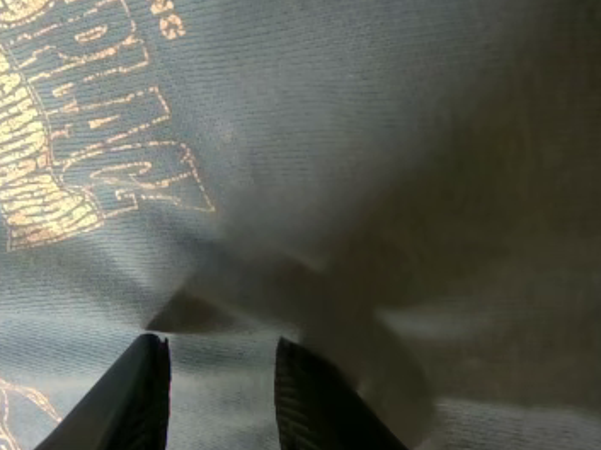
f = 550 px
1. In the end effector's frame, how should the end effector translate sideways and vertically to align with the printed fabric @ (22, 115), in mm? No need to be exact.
left 32 mm; up 41 mm
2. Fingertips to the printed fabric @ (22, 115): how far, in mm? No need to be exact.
54 mm
